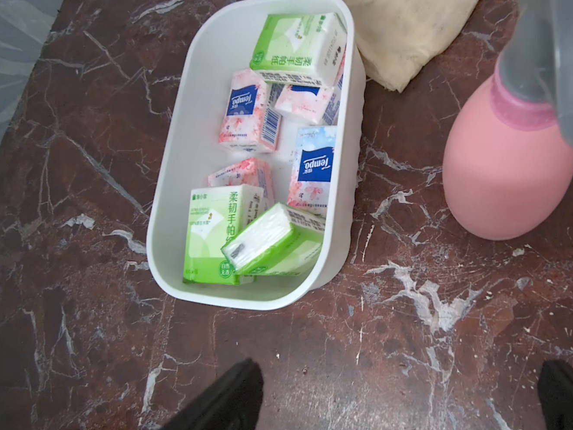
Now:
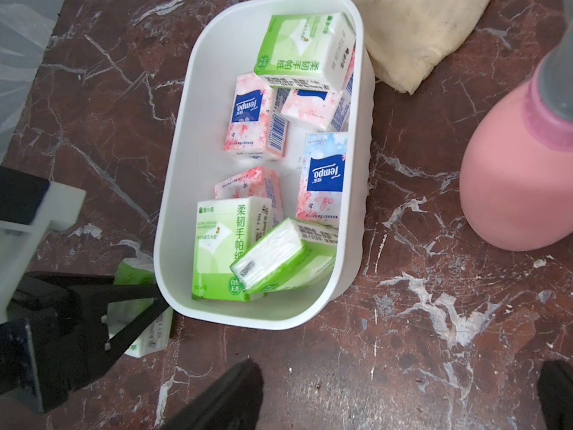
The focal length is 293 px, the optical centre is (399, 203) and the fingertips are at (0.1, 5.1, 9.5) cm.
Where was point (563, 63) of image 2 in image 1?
[517, 47]
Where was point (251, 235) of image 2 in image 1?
[242, 221]
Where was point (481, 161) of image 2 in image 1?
[458, 147]
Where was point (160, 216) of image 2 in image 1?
[154, 204]
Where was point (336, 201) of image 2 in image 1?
[325, 190]
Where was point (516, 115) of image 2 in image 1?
[485, 99]
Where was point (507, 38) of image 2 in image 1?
[490, 42]
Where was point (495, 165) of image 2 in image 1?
[469, 148]
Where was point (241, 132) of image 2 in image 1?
[235, 125]
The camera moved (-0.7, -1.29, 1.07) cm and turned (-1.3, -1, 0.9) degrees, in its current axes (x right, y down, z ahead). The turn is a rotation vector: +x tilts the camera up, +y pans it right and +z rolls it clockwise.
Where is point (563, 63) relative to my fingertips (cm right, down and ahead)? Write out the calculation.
Match in image 1: (517, 47)
Lens distortion: small
With the camera's turn undone = (517, 47) rotated by (1.3, 1, -0.9) degrees = (522, 35)
Shift in x = 522 - 563 = -41 px
Pixels from centre = 522 - 399 = 123 px
Depth = (focal length * move right - pixels from centre * move ahead) / shift = (293 * (-0.7) - 123 * 1.07) / (-41) = (-205.1 - 131.61) / (-41) = -336.71 / (-41) = 8.2 cm
Right of the camera ≈ 4.6 cm
Down from the camera ≈ -3.7 cm
From the fingertips = (right, down, depth) - fingertips = (4.6, -3.7, 8.2) - (0.1, 5.1, 9.5) = (4.5, -8.8, -1.3) cm
Is that point where the fingertips would close? no
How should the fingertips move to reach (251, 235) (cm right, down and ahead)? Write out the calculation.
Match in image 1: (242, 221)
Lens distortion: small
With the camera's turn undone = (242, 221) rotated by (1.3, 1, -0.9) degrees = (249, 217)
Shift in y = 217 - 235 = -18 px
Pixels from centre = 217 - 203 = 14 px
Depth = (focal length * move down - pixels from centre * move ahead) / shift = (293 * (-1.29) - 14 * 1.07) / (-18) = (-377.97 - 14.98) / (-18) = -392.95 / (-18) = 21.8 cm
Right of the camera ≈ -11.0 cm
Down from the camera ≈ 2.2 cm
From the fingertips = (right, down, depth) - fingertips = (-11.0, 2.2, 21.8) - (0.1, 5.1, 9.5) = (-11.1, -2.9, 12.3) cm
Is that point where the fingertips would close? no
